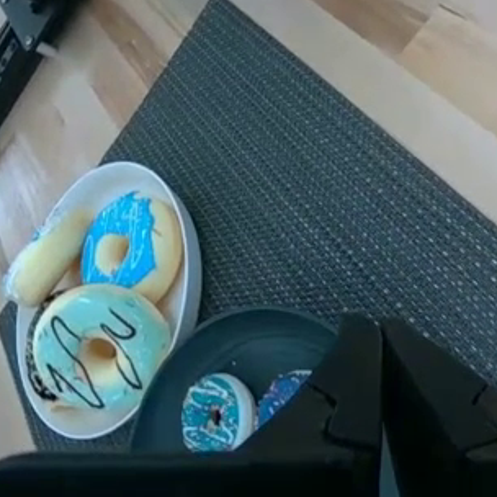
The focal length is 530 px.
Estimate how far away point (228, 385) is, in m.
0.294
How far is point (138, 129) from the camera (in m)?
0.428
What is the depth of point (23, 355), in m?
0.402
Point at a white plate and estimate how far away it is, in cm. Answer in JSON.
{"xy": [108, 182], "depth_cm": 38.9}
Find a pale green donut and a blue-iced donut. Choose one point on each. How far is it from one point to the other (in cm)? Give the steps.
Pale green donut: pixel (102, 347), depth ≈ 33.1 cm
Blue-iced donut: pixel (218, 414), depth ≈ 29.9 cm
Difference in the image plane ≈ 8.5 cm
Depth difference = 33.1 - 29.9 = 3.2 cm
Distance = sqrt(difference in the image plane^2 + depth difference^2) = sqrt(8.5^2 + 3.2^2) = 9.1 cm
